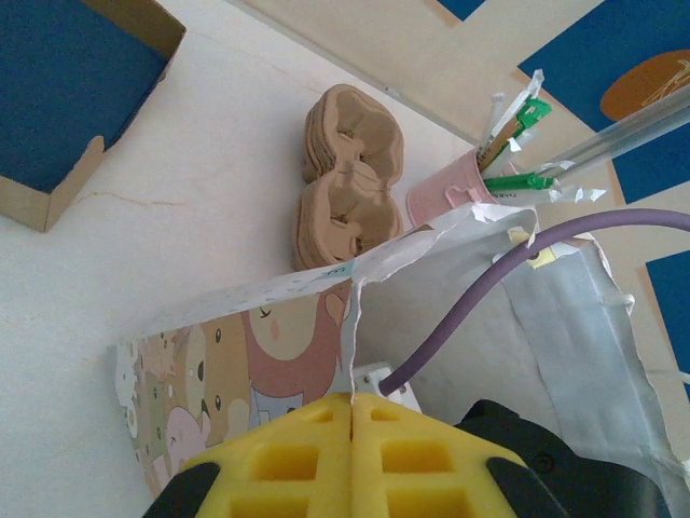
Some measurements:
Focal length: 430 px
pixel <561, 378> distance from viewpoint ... 7.6 in
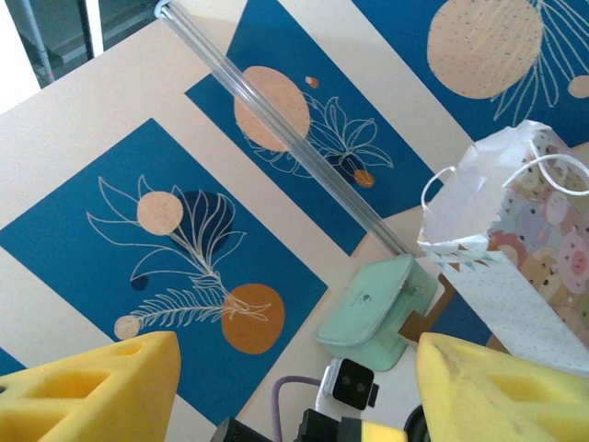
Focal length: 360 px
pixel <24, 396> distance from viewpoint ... 2.4 in
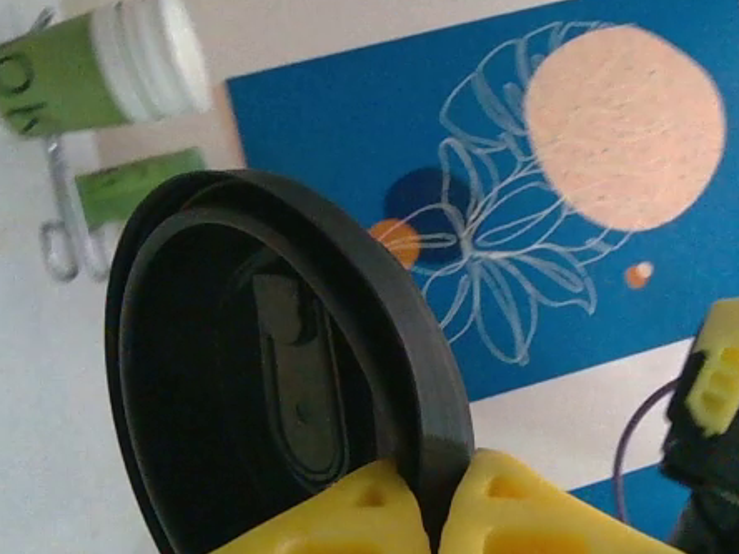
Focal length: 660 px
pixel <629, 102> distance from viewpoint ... 28.8 in
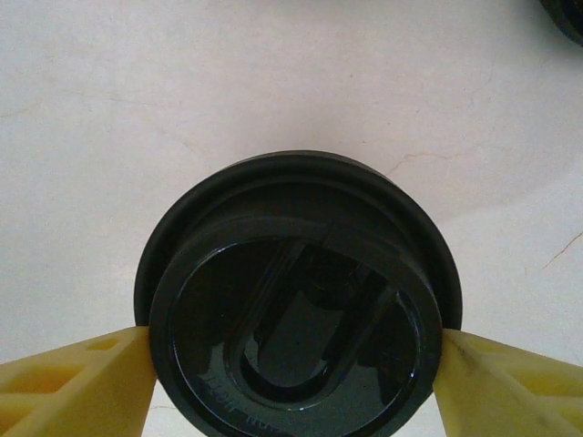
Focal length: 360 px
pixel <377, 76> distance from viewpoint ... 7.2 in
